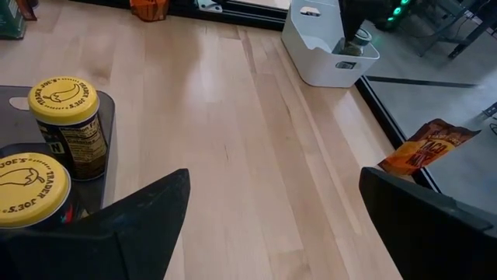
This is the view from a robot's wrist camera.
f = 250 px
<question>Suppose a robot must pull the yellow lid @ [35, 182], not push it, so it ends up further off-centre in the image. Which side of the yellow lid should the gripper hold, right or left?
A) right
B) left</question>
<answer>B) left</answer>
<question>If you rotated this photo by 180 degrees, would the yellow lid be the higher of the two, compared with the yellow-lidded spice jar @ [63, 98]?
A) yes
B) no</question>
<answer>A) yes</answer>
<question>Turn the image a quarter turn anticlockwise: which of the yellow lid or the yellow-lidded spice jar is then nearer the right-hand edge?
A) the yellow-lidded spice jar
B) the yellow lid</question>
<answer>B) the yellow lid</answer>
